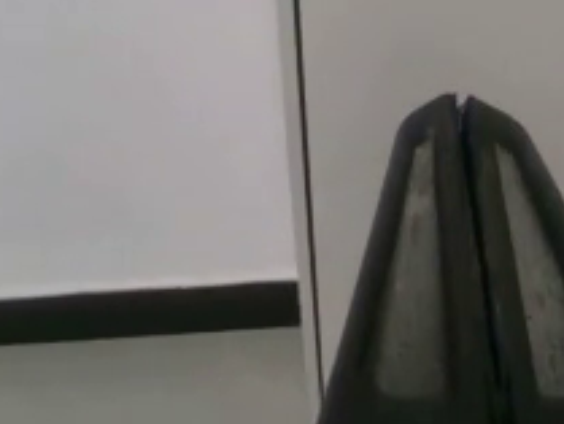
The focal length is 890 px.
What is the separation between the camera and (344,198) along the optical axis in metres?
0.568

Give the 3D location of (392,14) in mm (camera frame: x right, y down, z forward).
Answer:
(63, -110, 482)

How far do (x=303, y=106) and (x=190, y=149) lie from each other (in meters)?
0.406

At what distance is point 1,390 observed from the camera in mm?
1044

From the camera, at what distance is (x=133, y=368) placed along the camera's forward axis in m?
1.046

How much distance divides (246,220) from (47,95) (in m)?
0.246

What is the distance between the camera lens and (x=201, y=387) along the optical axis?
102.1cm

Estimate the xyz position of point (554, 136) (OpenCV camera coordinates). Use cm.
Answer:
(17.6, -4.9, 54.9)

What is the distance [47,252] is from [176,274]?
0.461 ft

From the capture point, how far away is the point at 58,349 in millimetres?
1063

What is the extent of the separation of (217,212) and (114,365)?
23.2 centimetres

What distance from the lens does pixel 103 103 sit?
2.856 feet

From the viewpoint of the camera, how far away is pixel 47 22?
0.815 meters

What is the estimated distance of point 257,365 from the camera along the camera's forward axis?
3.392 ft

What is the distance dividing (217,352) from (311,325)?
1.393ft

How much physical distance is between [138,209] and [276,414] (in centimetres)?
27.2

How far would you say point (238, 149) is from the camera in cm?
91.0

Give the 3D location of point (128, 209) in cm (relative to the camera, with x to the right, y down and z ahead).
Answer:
(-15.8, -0.4, 95.8)
